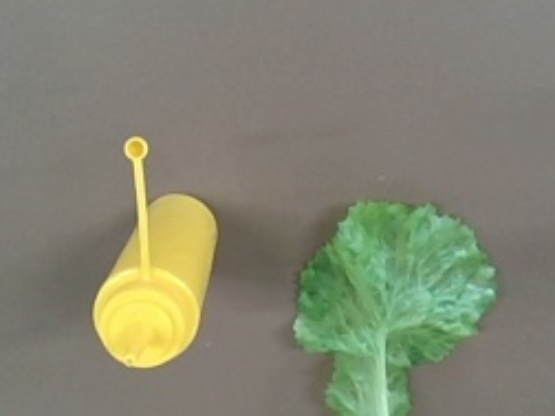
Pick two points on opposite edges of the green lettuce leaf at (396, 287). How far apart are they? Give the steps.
Actual size ~ 14.0 cm
Edge pixels: (333, 411), (437, 209)
Apparent size = sqrt((437 - 333)**2 + (411 - 209)**2) = 227 px
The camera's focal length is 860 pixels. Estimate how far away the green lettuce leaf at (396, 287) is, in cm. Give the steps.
Depth = focal length * actual size / apparent size = 860 * 14.0 / 227 = 53.0 cm
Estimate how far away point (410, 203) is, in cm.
51.5
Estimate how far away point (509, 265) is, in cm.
52.8
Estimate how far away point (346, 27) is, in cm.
48.5
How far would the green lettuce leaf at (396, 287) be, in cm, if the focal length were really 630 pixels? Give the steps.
Depth = focal length * actual size / apparent size = 630 * 14.0 / 227 = 38.9 cm
